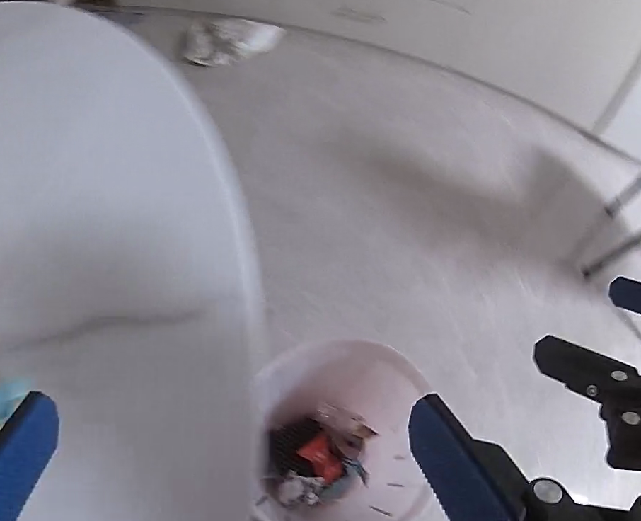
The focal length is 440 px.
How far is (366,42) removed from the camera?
1.746 m

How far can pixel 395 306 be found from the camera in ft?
3.826

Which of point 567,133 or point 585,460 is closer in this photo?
point 585,460

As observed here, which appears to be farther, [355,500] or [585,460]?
[585,460]

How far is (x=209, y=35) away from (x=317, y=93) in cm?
54.3

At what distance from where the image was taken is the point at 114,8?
5.754 ft

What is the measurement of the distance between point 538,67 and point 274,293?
1.505 m

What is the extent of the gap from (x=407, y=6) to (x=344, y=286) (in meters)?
1.202

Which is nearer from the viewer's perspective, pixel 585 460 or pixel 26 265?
pixel 26 265

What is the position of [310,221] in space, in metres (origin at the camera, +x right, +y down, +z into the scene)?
(-0.028, -0.113, 1.258)

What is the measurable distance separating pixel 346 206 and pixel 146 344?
3.581ft

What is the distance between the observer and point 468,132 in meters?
1.597

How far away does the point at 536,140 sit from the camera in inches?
65.83

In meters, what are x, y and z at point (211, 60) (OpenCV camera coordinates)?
(-0.397, -0.798, 1.567)

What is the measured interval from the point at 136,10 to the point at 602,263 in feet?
7.519

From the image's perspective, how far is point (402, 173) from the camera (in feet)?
4.652

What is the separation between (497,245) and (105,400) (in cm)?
131.8

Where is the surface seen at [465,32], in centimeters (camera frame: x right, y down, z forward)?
(64.4, -93.7, 157.8)

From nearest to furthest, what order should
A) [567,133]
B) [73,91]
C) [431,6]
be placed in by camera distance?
[73,91] → [431,6] → [567,133]

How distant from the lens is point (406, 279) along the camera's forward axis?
121.3cm

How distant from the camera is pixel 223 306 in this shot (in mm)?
276

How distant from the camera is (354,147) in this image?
1.438 metres

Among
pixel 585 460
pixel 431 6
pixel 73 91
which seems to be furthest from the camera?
pixel 431 6
